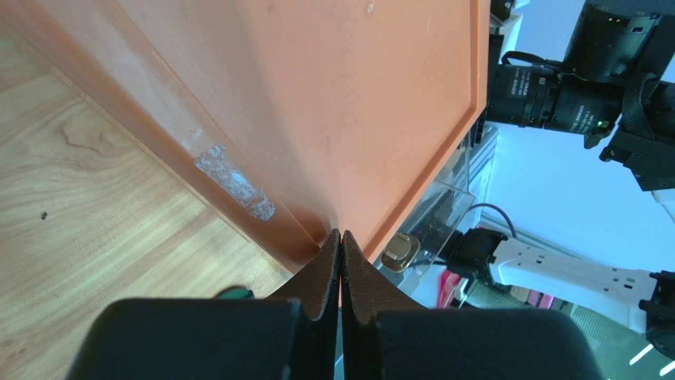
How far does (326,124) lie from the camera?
0.405 ft

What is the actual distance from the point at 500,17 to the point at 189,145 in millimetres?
390

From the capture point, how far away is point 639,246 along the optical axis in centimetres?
69.8

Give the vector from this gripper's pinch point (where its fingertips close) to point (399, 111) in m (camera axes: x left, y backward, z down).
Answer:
(-0.027, -0.008, -0.057)

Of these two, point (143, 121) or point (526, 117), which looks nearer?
point (143, 121)

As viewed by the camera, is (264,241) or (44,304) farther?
(44,304)

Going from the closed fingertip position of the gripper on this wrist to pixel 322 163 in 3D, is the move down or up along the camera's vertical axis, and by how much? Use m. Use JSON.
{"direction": "up", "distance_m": 0.030}

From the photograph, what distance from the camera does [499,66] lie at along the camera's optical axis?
0.328 m

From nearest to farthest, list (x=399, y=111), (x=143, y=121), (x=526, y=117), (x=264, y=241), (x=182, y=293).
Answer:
(x=143, y=121), (x=264, y=241), (x=399, y=111), (x=182, y=293), (x=526, y=117)

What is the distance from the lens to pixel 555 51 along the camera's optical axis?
57.8 centimetres

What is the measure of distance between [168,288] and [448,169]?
19.99 inches

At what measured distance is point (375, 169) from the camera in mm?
160

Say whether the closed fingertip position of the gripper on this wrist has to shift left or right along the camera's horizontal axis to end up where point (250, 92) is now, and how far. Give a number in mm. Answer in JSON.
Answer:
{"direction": "left", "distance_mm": 25}

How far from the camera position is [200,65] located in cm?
8.1

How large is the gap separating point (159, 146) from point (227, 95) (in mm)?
22

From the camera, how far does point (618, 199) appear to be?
666 millimetres

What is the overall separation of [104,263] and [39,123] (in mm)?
99

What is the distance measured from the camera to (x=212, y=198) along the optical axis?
0.304 feet

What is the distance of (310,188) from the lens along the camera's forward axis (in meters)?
0.129

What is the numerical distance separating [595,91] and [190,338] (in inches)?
14.65

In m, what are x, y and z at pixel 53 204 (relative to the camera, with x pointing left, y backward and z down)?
(0.164, -0.192, 0.006)

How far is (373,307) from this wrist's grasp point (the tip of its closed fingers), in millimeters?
74

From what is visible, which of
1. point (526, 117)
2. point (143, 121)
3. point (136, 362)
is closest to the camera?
point (136, 362)

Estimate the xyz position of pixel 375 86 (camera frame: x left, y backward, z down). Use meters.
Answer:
(-0.013, -0.136, -0.042)

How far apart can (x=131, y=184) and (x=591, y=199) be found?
0.816m

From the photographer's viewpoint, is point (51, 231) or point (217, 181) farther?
point (51, 231)

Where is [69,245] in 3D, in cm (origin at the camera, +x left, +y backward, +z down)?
(16.7, -20.7, 3.2)
